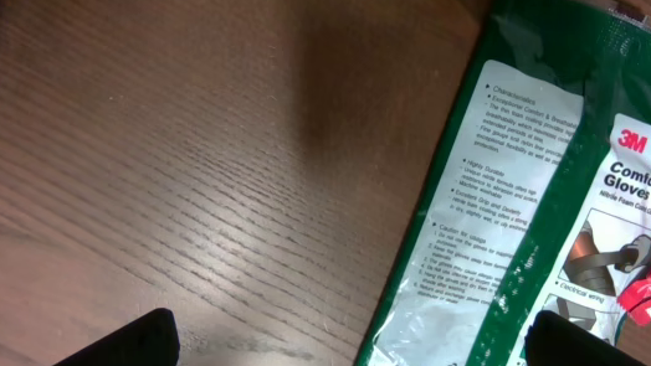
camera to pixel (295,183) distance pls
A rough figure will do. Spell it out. One hundred ninety-nine millimetres.
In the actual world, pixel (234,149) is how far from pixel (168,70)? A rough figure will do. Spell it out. Forty-six millimetres.
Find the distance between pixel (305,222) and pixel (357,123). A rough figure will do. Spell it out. Fifty-five millimetres.
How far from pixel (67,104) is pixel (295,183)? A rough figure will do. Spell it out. One hundred ten millimetres.
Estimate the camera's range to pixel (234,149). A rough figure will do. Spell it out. One hundred ninety-six millimetres.
